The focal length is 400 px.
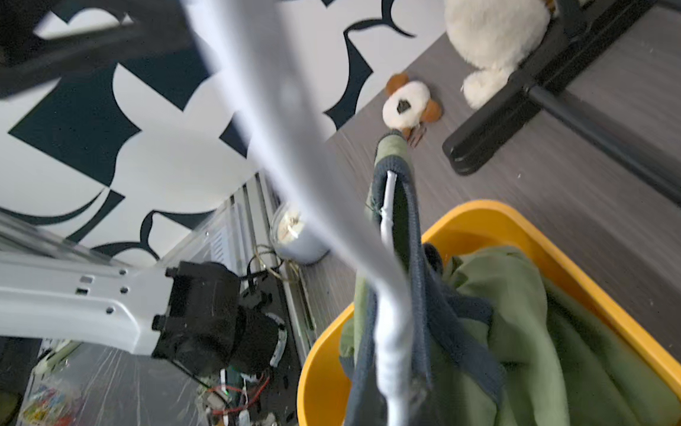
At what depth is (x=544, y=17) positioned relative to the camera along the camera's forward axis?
416 mm

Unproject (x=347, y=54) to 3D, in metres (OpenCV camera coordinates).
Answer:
(0.014, -0.250, 0.652)

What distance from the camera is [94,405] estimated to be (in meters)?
0.713

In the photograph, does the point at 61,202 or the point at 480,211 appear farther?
the point at 61,202

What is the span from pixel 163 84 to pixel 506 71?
0.484 m

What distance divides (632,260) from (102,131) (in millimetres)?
687

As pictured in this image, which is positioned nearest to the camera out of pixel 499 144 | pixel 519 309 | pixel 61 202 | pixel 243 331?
pixel 519 309

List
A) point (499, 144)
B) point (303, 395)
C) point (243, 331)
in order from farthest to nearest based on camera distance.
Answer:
point (243, 331)
point (499, 144)
point (303, 395)

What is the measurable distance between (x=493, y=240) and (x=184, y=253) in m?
0.578

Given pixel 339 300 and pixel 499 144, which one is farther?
pixel 339 300

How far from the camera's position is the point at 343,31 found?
62.7 cm

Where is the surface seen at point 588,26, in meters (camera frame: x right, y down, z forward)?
(0.269, -0.187, 0.373)

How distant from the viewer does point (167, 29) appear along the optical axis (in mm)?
150

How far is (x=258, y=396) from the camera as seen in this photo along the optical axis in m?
0.488

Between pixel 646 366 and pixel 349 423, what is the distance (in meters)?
0.242

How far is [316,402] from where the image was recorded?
38.0cm

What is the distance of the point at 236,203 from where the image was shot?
0.740m

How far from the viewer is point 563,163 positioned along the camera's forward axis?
0.373m

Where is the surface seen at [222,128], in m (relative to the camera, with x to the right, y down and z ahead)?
(-0.186, -0.132, 0.680)

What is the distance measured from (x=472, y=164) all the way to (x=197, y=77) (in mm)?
426

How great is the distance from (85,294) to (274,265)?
22.9cm

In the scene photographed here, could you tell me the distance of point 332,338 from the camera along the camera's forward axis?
386 millimetres
